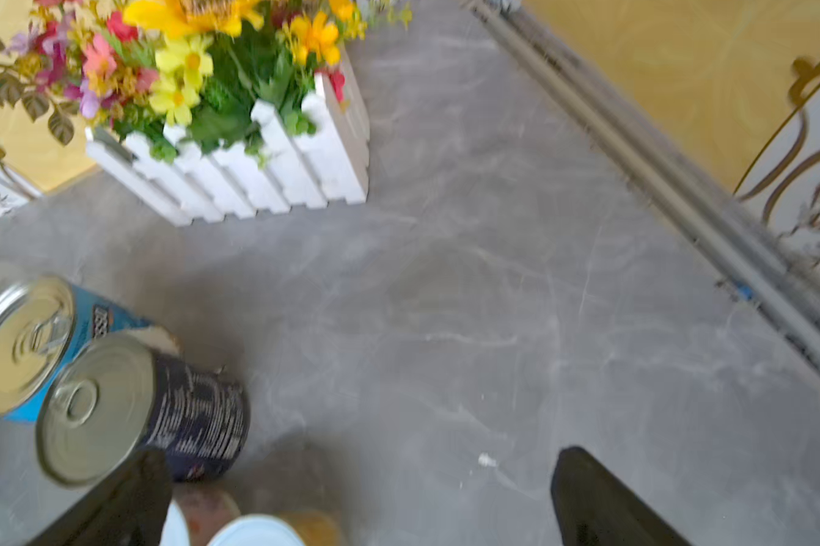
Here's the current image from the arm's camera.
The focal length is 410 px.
If you want to line up with the white basket seen at 310,173, is it a left or a right move? Left
Distance the end effector must still advance to draw even with the white basket seen at 310,173? Round it. Say it as you would aloud. Eleven inches
